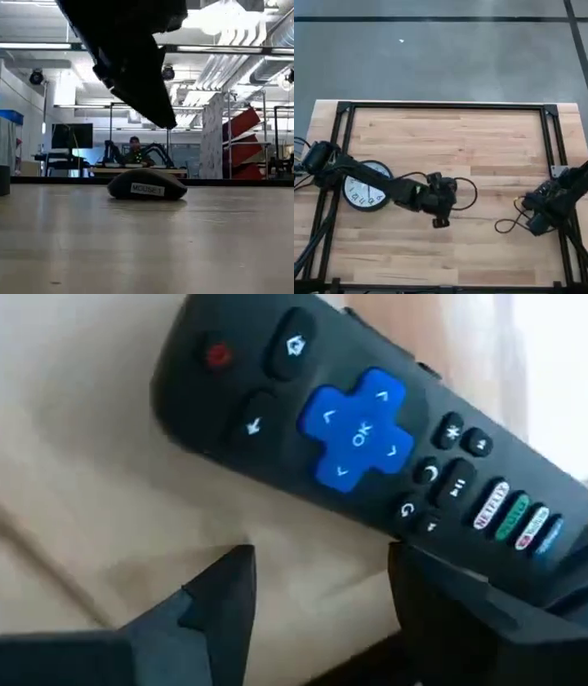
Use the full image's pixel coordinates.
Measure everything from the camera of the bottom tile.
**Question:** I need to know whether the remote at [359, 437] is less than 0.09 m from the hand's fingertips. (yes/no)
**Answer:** Yes.

